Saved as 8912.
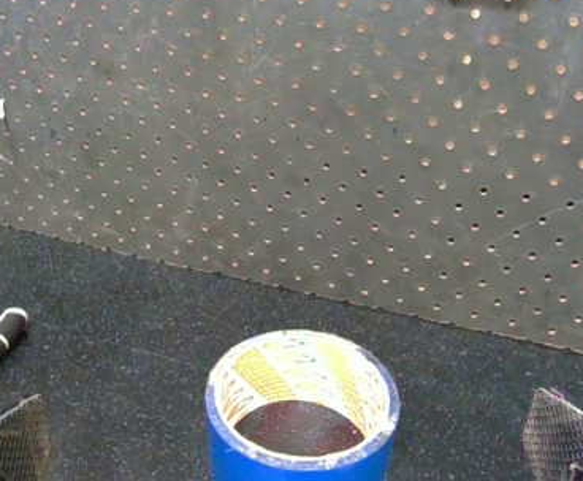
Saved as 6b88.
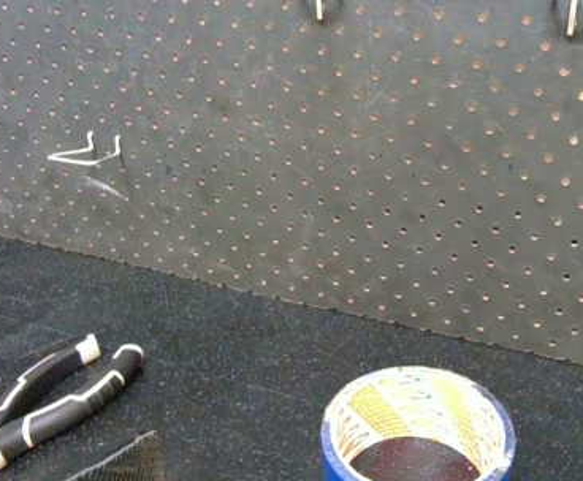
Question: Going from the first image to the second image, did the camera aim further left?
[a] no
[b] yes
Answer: [b] yes

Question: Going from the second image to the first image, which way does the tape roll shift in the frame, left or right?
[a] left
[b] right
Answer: [a] left

